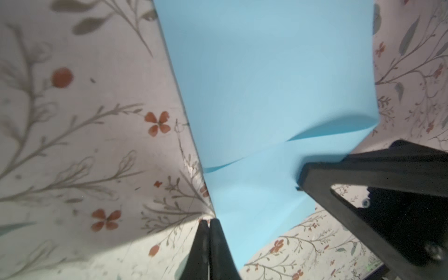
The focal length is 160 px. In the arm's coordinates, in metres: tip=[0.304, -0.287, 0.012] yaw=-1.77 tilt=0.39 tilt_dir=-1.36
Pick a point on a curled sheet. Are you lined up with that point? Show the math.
Curled sheet: pixel (273, 67)
Going straight down, the gripper lands at: (203, 214)
Gap right in the image ≈ 0.037 m
Gap up in the image ≈ 0.085 m
Image right, in the arm's axes = (cos(yaw), sin(yaw)) = (cos(-1.77), sin(-1.77)) = (-0.198, -0.980)
Image up, in the arm's axes = (-sin(yaw), cos(yaw)) = (0.980, -0.198)
Move = gap right × image right + gap up × image up = 0.037 × (-0.198, -0.980) + 0.085 × (0.980, -0.198) = (0.076, -0.053) m
Goal = tip + move = (0.304, -0.287) + (0.076, -0.053) = (0.380, -0.340) m
Length of the move = √(0.076² + (-0.053)²) = 0.093 m
Lined up (within 0.02 m)? 0.093 ≥ 0.02, so no
